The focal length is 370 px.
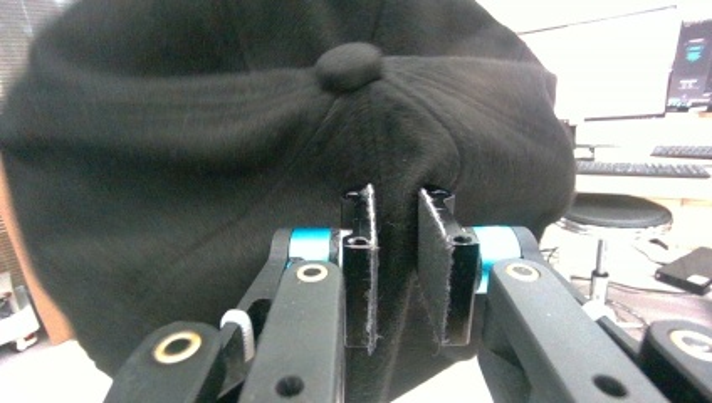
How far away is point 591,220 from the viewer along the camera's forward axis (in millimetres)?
1057

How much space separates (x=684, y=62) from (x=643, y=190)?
55.4 centimetres

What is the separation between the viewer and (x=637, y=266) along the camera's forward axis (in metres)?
1.814

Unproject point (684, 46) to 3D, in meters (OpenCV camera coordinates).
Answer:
(1.138, -0.537, 1.260)

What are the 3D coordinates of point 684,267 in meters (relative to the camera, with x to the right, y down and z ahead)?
(1.516, 0.309, 1.674)

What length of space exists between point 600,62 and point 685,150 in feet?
1.429

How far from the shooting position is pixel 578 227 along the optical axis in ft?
3.516

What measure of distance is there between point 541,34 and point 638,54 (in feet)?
1.070

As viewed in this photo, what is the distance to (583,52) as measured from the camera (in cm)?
132.3

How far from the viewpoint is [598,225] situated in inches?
40.77

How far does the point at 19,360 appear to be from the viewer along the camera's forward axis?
4.721 feet

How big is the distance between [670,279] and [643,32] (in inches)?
43.28

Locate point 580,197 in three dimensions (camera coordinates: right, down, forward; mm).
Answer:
(750, -12, 1216)

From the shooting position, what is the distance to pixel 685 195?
40.90 inches

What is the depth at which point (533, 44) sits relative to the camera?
55.31 inches

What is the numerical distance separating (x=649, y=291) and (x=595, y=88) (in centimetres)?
95.3

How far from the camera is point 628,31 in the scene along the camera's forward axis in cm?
124.6
